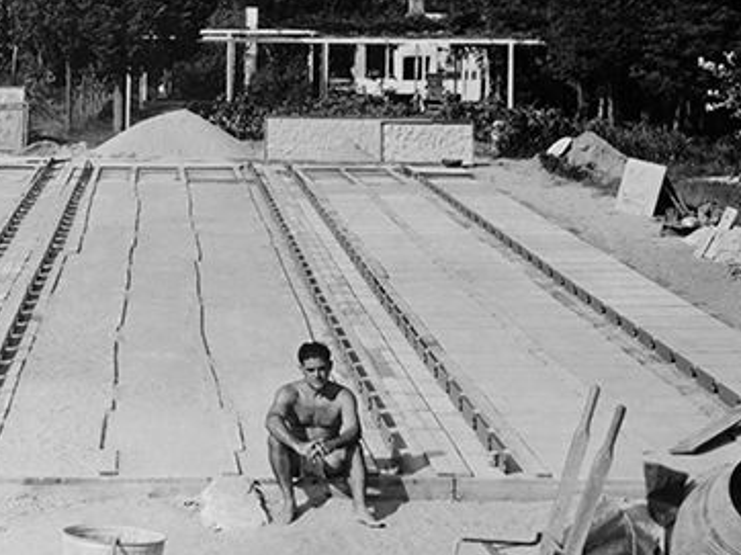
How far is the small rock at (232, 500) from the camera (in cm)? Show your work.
Endpoints: (195, 506), (266, 506)
Actual span ≈ 35.9 cm
Apparent span = 266 − 195 = 71 px
Focal length ≈ 1850 px
Depth = focal length × actual span / apparent span = 1850 × 35.9 / 71 = 935.4 cm
